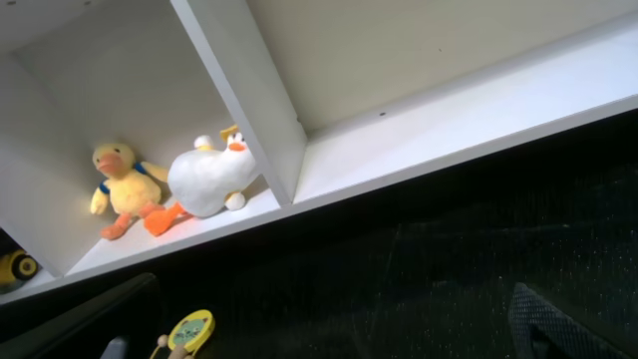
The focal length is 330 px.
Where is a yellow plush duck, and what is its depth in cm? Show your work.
Position in the image: (134, 192)
Edge pixels: (126, 230), (131, 149)
Size in the image = sqrt((131 - 126)**2 + (230 - 149)**2) = 81 px
Physical size ~ 11.4 cm
Distance = focal length * physical size / size in the image = 330 * 11.4 / 81 = 46.4 cm
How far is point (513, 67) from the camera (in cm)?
39.9
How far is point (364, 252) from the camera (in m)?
0.35
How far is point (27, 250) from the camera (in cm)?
37.9
